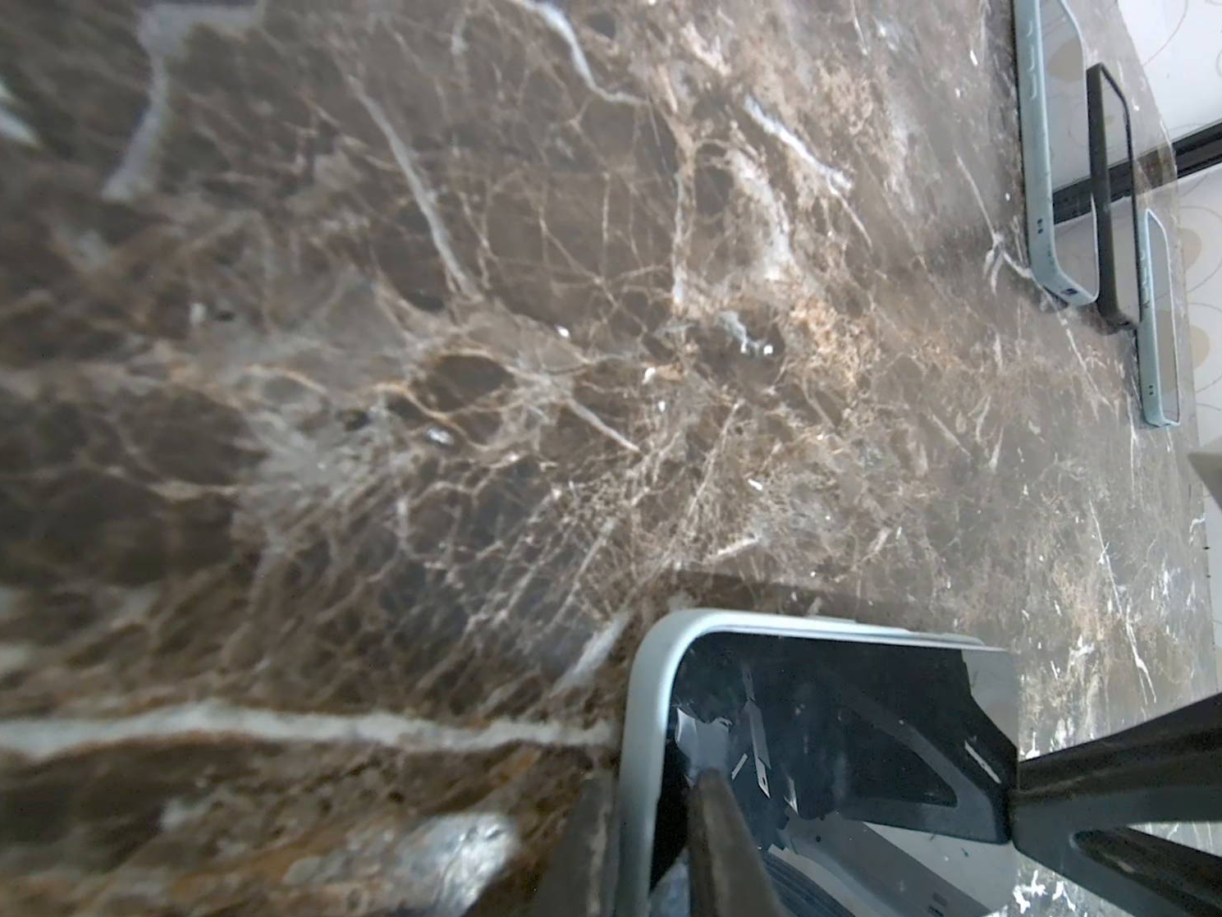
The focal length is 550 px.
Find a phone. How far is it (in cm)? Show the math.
Position in the image: (1120, 281)
Edge pixels: (1109, 72), (1121, 327)
Size in the image = sqrt((1121 - 1109)^2 + (327 - 72)^2) = 255 px
True size: about 15.8 cm
Depth = focal length * true size / size in the image = 550 * 15.8 / 255 = 34.1 cm
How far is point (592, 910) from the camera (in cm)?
6.7
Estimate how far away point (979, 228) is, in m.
0.23
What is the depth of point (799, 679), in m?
0.11
